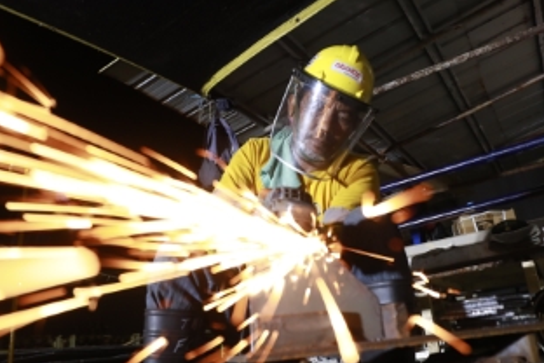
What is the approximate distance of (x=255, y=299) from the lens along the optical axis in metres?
2.15

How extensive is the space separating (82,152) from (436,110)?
6823 mm

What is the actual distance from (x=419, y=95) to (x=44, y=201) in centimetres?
578

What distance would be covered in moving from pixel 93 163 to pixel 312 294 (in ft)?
20.4

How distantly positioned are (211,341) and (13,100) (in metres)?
7.22

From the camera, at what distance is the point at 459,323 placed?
85.7 inches

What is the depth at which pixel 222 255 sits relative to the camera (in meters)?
2.71

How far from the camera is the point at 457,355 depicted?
2254 mm

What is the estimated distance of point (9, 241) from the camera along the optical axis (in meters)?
4.70

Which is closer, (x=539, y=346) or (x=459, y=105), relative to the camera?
(x=539, y=346)

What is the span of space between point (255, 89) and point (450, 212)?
3058 mm

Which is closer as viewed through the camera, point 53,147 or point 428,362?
point 428,362

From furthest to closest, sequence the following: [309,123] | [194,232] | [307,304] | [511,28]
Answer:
[511,28] > [194,232] > [309,123] > [307,304]

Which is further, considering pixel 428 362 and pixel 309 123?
pixel 309 123

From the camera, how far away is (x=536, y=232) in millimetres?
3517

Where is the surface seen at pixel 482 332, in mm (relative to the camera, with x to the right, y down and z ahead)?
(859, 614, 1783)

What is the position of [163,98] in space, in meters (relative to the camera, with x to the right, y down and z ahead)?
(-1.48, -1.13, 6.11)

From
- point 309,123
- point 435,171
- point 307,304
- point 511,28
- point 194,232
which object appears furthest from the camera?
point 511,28

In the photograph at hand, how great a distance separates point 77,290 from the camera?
1037 centimetres

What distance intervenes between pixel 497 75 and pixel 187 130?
18.5 feet

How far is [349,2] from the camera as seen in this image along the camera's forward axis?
5040 mm

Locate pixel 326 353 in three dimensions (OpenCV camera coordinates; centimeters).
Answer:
(22, 67, 173)

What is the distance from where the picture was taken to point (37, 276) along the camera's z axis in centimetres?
775
